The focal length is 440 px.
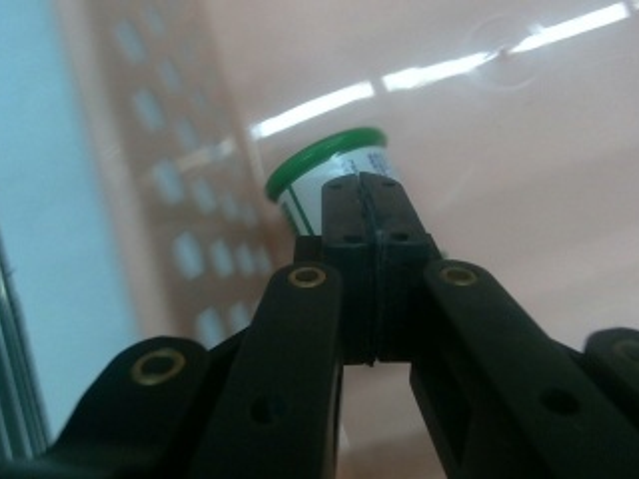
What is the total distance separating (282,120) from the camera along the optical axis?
0.153 m

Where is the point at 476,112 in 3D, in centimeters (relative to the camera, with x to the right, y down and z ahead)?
(5.4, -4.4, 14.7)

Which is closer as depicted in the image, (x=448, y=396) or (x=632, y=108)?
(x=448, y=396)

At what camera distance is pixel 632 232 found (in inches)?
5.52

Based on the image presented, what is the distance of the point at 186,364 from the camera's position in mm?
63

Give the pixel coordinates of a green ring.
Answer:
[326,148]

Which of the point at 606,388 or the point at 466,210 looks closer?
the point at 606,388

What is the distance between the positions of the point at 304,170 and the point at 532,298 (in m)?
0.088

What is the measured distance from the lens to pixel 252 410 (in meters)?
0.053

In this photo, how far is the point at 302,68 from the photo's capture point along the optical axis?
0.503 feet

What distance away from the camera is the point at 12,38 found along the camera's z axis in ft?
0.554

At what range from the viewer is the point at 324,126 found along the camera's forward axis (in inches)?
5.95

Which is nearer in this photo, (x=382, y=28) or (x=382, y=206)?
(x=382, y=206)

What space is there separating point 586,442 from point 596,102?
136 millimetres

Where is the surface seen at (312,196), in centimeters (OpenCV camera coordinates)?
(-0.2, -1.2, 12.0)

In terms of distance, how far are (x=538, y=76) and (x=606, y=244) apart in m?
0.062

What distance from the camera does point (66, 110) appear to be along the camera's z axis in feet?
0.546
